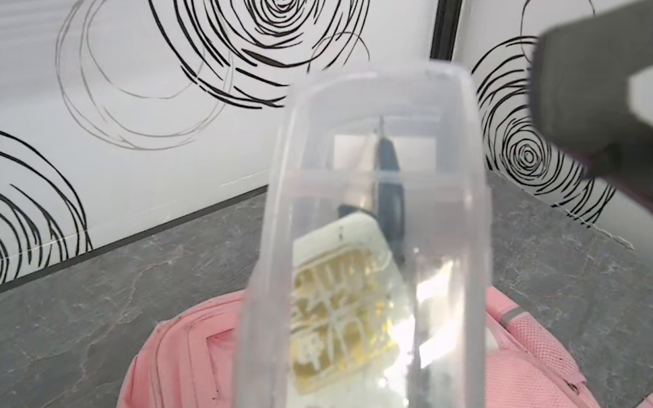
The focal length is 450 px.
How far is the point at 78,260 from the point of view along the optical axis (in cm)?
59.1

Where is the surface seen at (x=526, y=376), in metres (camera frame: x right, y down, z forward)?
(0.137, 0.110, 0.285)

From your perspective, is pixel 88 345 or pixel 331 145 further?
pixel 88 345

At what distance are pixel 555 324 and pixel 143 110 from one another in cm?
55.5

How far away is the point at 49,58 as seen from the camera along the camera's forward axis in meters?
0.522

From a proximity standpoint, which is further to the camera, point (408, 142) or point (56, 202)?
point (56, 202)

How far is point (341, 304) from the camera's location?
0.261 ft

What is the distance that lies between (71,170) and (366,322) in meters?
0.590

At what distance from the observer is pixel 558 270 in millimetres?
563

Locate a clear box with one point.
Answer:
(357, 299)

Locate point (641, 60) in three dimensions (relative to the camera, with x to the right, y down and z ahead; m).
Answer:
(0.053, -0.022, 0.074)

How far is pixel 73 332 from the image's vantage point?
0.489 metres

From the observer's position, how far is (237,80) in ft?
2.142

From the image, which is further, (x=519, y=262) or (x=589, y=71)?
(x=519, y=262)

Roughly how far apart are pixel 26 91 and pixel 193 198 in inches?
8.97

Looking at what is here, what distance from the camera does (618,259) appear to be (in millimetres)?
579

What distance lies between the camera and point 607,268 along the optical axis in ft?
1.857

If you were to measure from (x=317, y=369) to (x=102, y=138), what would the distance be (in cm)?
57.9
